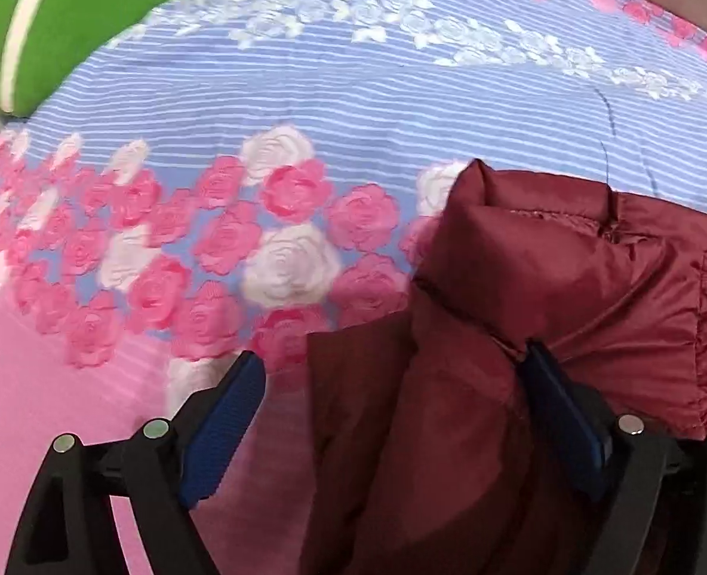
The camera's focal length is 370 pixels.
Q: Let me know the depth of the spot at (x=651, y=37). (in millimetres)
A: 196 millimetres
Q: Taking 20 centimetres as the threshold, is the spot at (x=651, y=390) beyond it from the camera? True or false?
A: false
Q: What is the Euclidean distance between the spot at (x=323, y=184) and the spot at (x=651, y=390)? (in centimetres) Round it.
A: 17 centimetres
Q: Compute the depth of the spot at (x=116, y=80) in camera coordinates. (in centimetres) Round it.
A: 24 centimetres
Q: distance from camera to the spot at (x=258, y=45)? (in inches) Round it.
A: 9 inches
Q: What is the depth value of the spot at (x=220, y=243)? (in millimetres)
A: 161 millimetres
